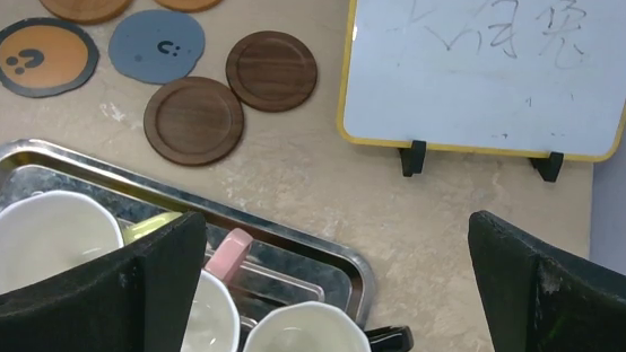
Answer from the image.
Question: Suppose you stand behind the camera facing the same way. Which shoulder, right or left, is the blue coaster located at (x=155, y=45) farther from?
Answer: right

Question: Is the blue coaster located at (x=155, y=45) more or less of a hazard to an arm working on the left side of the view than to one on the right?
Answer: more

